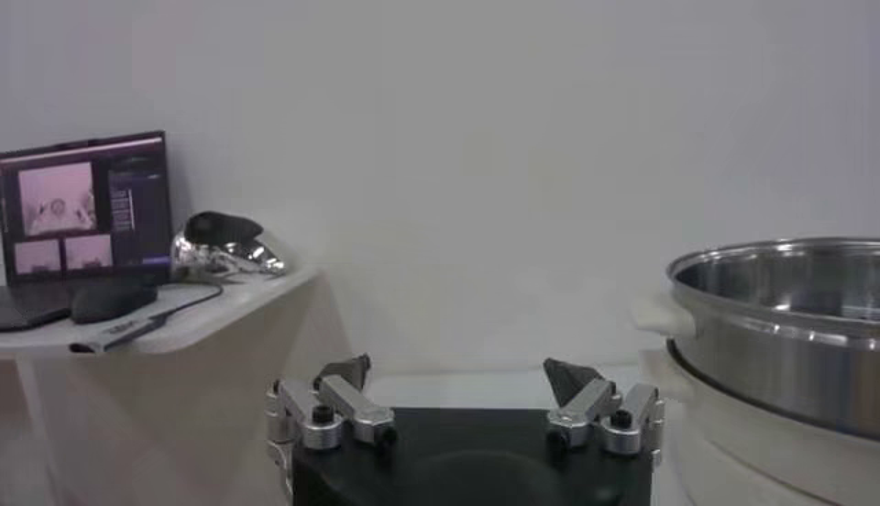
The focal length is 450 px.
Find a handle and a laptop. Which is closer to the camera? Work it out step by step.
Handle: pixel (657, 315), depth ≈ 38.6 cm
Laptop: pixel (84, 190), depth ≈ 80.4 cm
Comparison: 38.6 < 80.4
Answer: handle
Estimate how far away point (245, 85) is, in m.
0.765
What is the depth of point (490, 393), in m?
0.688
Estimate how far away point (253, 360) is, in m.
0.833
